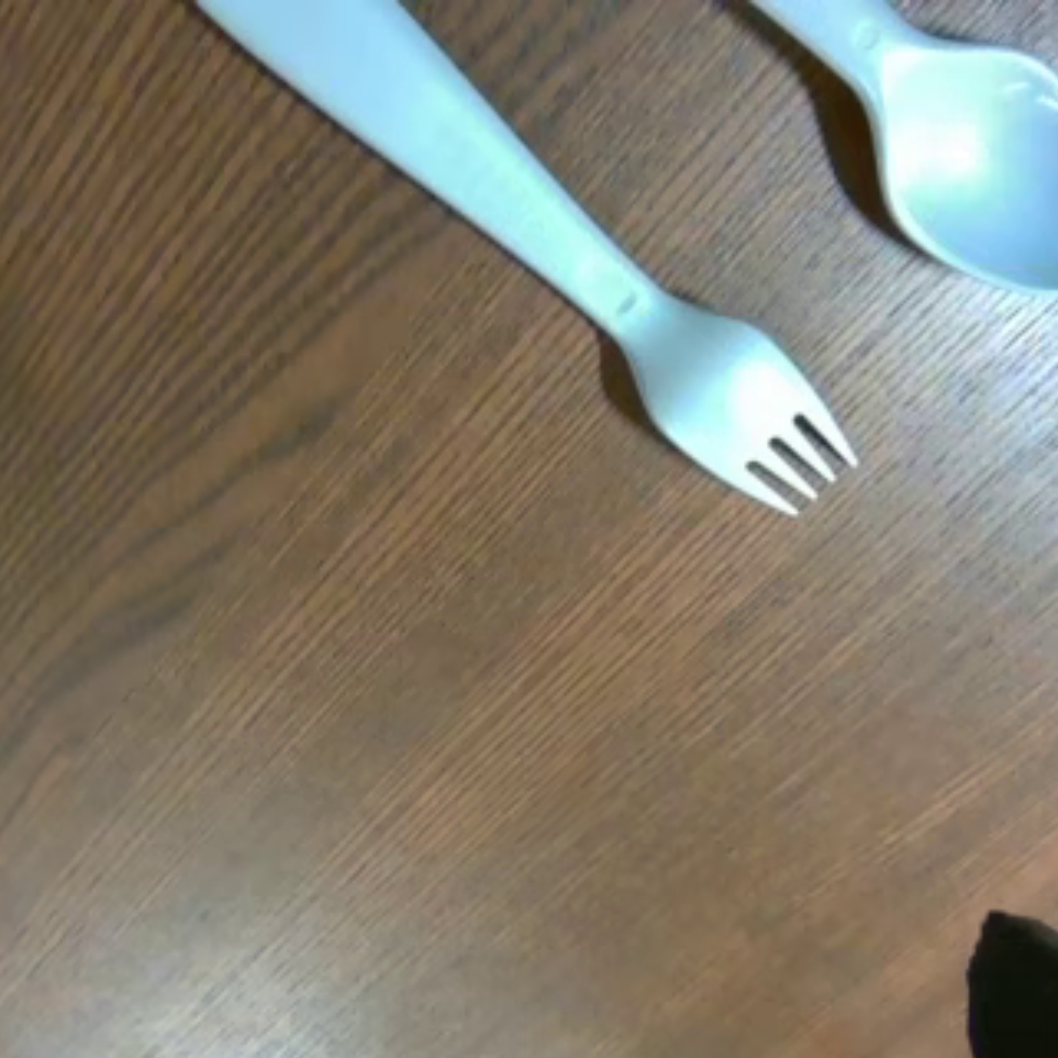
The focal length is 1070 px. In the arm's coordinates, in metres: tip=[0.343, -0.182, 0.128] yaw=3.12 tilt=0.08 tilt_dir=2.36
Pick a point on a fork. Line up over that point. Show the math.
Fork: at (733, 407)
Spot straight below the gripper: (364, 448)
Error right in the image ≈ 0.070 m
Error up in the image ≈ 0.012 m
Image right, in the arm's axes = (cos(yaw), sin(yaw)) = (cos(3.12), sin(3.12)) = (-1.000, 0.022)
Image up, in the arm's axes = (-sin(yaw), cos(yaw)) = (-0.022, -1.000)
Move = error right * image right + error up * image up = 0.070 * (-1.000, 0.022) + 0.012 * (-0.022, -1.000) = (-0.070, -0.010) m
New position = tip + move = (0.343, -0.182) + (-0.070, -0.010) = (0.273, -0.192) m
Length of the move = sqrt((-0.070)^2 + (-0.010)^2) = 0.071 m
Lined up before the move (within 0.02 m)? 0.071 >= 0.02, so no
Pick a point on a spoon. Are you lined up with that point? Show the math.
Spoon: at (997, 163)
Spot straight below the gripper: (364, 448)
Error right in the image ≈ 0.110 m
Error up in the image ≈ 0.055 m
Image right, in the arm's axes = (cos(yaw), sin(yaw)) = (cos(3.12), sin(3.12)) = (-1.000, 0.022)
Image up, in the arm's axes = (-sin(yaw), cos(yaw)) = (-0.022, -1.000)
Move = error right * image right + error up * image up = 0.110 * (-1.000, 0.022) + 0.055 * (-0.022, -1.000) = (-0.111, -0.053) m
New position = tip + move = (0.343, -0.182) + (-0.111, -0.053) = (0.232, -0.235) m
Length of the move = sqrt((-0.111)^2 + (-0.053)^2) = 0.123 m
Lined up (within 0.02 m)? 0.123 >= 0.02, so no
